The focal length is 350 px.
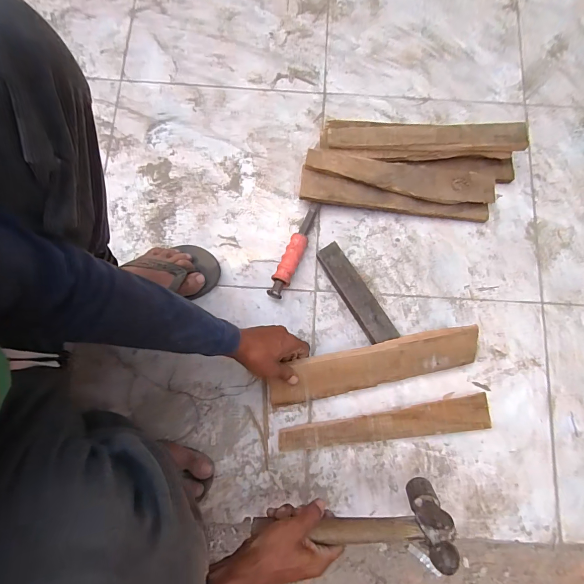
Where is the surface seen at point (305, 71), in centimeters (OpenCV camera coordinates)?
(2.7, -44.3, 71.5)

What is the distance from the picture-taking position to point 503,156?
0.618 m

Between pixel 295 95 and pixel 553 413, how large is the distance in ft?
2.462

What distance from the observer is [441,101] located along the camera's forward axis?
699 mm

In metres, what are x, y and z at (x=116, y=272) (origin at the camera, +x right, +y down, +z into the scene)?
(-0.170, -0.018, 0.342)

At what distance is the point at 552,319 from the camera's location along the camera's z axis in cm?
60.6

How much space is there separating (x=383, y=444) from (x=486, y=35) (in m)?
0.850

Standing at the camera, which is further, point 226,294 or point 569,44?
point 569,44

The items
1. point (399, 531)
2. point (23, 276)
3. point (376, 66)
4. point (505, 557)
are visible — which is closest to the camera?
point (23, 276)

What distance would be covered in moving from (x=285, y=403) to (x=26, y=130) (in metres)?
0.459

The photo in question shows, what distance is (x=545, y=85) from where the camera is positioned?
28.20 inches

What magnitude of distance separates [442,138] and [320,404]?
50.1cm

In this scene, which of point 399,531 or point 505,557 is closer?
point 399,531

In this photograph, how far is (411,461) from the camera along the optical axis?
1.815ft

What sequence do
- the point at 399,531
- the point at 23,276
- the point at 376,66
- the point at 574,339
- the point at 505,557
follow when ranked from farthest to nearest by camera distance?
1. the point at 376,66
2. the point at 574,339
3. the point at 505,557
4. the point at 399,531
5. the point at 23,276

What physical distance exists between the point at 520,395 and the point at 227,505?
1.687 feet

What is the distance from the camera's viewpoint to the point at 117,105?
2.286ft

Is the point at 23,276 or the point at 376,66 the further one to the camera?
the point at 376,66

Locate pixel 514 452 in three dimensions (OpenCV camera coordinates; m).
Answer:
(0.365, 0.264, 0.557)

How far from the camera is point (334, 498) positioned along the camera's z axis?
536mm

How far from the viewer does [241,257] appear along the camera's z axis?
62.8 centimetres

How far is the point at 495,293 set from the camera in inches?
24.11

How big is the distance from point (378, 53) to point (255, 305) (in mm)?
579
